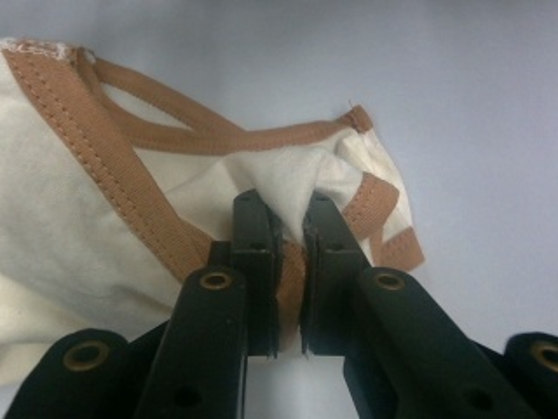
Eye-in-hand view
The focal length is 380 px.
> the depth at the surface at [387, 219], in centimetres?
13.7 cm.
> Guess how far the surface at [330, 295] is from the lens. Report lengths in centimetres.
8.0 cm.
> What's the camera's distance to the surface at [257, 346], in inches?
3.1 in.
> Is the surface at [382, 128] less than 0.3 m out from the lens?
Yes.
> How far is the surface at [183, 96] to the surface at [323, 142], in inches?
2.6 in.
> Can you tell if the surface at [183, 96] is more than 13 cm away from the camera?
Yes.
